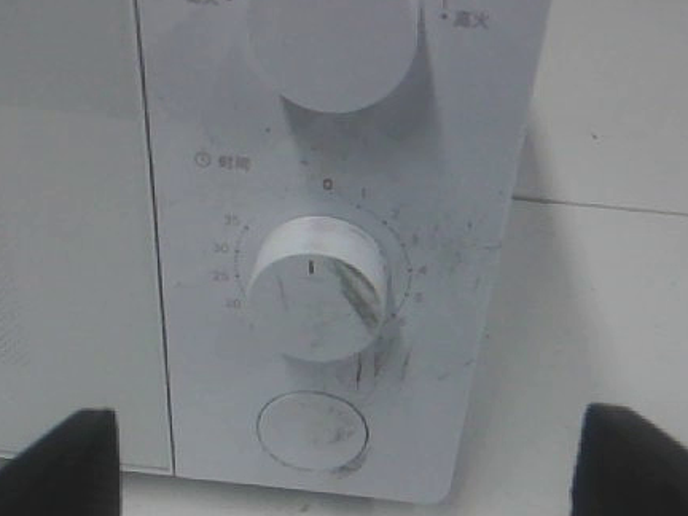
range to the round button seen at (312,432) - 26 cm.
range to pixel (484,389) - 35 cm.
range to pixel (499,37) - 18 cm.
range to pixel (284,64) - 17 cm.
